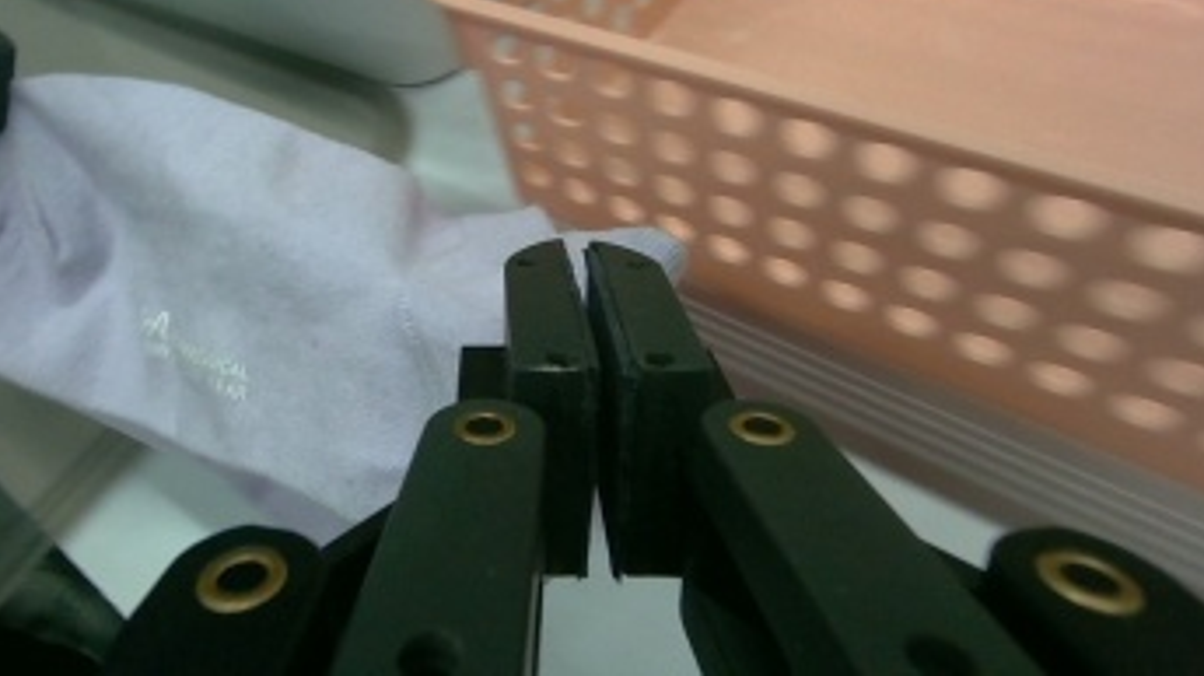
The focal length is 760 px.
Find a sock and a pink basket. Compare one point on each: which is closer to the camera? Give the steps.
Sock: pixel (194, 355), depth ~ 16.1 cm
Pink basket: pixel (995, 113), depth ~ 23.4 cm
Compare the depths: 16.1 < 23.4
Closer to the camera: sock
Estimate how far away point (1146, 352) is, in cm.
13.9
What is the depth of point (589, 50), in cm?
16.2
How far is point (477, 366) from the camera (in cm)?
9.2
